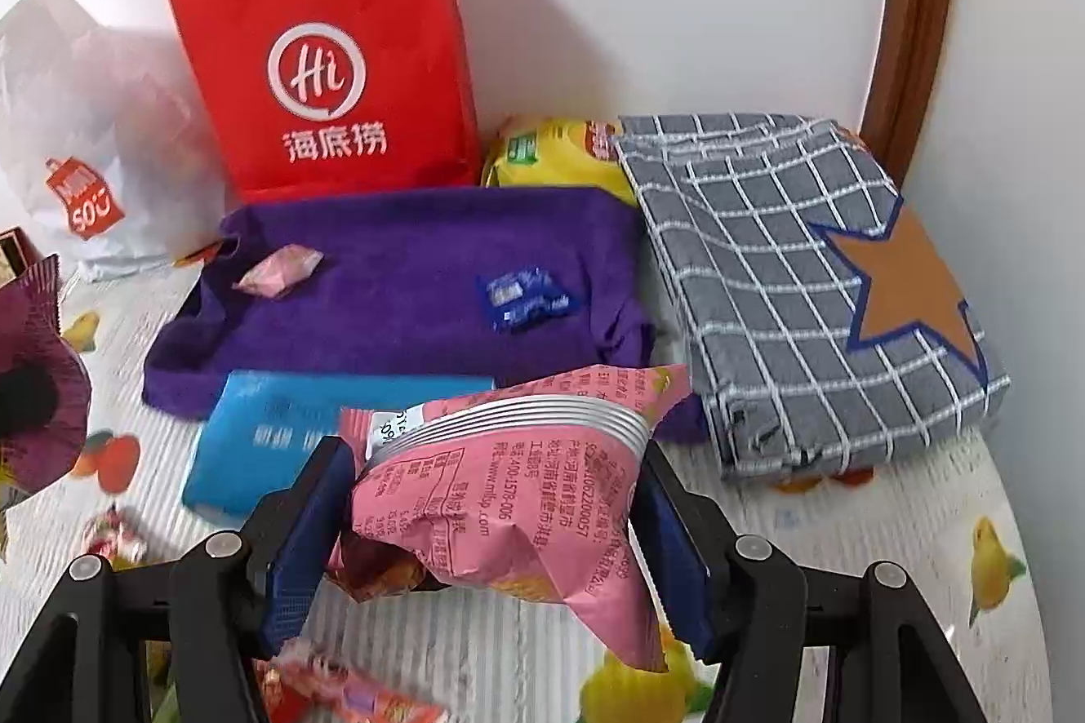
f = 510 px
To make the pink candy @ <279, 271>'s bounding box enclose the blue wrapped candy @ <520, 298> as well, do you extend it on the right or left side?
Answer: right
In a copy of this image mirrored left-to-right, is the blue wrapped candy @ <520, 298> to the right or left of the pink candy @ <279, 271>?
Answer: left
